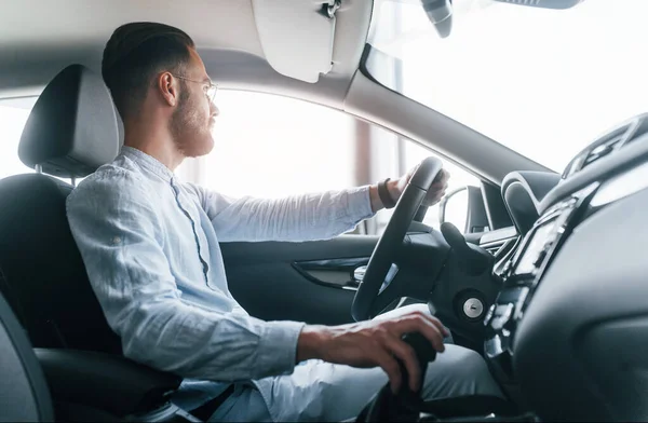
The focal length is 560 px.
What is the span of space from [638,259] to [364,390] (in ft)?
1.61

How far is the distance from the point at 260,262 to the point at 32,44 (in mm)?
969

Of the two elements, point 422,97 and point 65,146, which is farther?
point 422,97

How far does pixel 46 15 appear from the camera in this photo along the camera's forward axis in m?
1.59

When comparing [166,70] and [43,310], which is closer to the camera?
[43,310]

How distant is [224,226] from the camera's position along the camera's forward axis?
1.61 meters

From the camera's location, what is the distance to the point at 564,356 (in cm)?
86

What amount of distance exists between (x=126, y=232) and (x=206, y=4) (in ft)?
3.00

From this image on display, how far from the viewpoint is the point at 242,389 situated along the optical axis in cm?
110

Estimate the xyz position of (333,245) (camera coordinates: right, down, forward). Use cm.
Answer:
(3, 12, 193)

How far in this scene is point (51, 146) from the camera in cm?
126

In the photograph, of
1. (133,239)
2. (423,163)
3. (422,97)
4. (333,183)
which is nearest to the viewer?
(133,239)

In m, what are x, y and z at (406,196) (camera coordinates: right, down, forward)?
(0.17, -0.03, 1.14)

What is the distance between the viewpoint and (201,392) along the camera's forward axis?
110cm

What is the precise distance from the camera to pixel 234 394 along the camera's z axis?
109 centimetres

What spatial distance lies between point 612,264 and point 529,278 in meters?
0.15

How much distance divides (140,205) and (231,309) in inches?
14.2

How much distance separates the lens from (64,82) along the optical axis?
1.31 metres

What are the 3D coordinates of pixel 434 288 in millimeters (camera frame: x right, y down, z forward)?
(240, 168, 1217)

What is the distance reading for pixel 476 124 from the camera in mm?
1688

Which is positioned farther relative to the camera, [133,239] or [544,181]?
[544,181]

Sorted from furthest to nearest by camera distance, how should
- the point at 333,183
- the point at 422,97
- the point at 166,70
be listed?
the point at 333,183 → the point at 422,97 → the point at 166,70

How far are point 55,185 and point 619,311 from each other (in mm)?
1076
